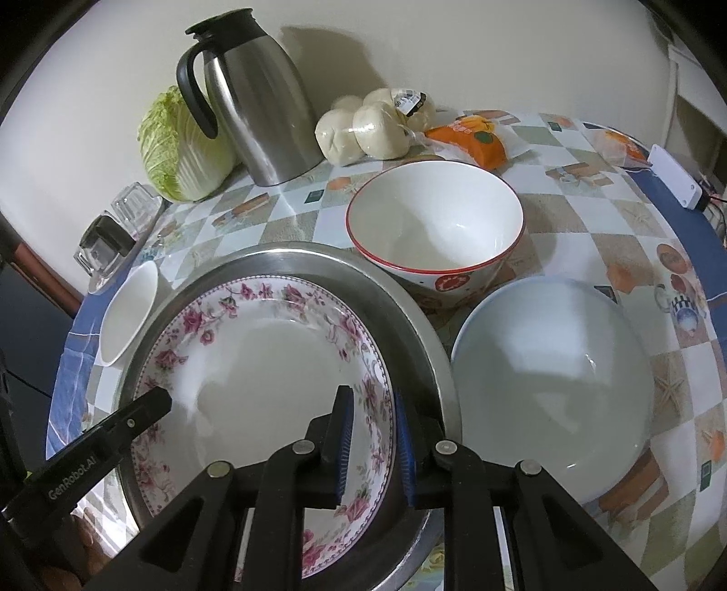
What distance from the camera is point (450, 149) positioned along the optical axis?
11.06 inches

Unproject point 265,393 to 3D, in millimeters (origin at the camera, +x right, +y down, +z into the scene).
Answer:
(-62, 44, 156)

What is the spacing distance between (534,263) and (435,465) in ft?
0.61

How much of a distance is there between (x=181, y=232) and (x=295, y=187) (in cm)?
20.8

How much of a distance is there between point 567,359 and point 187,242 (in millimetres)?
453

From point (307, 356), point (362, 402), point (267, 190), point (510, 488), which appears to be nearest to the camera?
point (510, 488)

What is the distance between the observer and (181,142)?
275mm

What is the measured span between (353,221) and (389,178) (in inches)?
2.06

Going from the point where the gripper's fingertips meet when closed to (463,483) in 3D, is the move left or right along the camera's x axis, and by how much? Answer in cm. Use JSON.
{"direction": "right", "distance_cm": 2.4}

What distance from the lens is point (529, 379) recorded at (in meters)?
0.15

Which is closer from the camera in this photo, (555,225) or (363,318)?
(363,318)

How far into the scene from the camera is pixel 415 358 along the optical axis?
125 mm

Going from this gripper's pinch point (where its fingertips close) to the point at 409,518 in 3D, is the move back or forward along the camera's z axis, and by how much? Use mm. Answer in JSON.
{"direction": "back", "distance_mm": 39}

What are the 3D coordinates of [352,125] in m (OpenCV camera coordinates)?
(-0.019, -0.227, 0.268)

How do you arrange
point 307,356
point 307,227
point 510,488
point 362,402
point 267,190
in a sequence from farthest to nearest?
point 267,190 > point 307,227 > point 307,356 > point 362,402 > point 510,488

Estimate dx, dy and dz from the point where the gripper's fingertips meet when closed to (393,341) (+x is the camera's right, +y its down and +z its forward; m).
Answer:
(0.011, -0.027, 0.003)

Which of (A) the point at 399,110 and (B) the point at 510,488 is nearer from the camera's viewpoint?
(B) the point at 510,488

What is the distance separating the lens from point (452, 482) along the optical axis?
62 mm

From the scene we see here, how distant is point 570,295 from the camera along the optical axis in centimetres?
12.2

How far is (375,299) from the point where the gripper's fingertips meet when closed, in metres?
0.05

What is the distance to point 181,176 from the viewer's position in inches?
12.51

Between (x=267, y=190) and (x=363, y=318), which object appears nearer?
(x=363, y=318)

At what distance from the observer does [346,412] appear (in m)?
0.10

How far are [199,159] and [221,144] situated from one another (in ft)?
0.16

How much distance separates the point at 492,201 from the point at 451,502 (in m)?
0.19

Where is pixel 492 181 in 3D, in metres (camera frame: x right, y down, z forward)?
(0.087, -0.097, 0.165)

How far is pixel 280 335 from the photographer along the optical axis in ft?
0.55
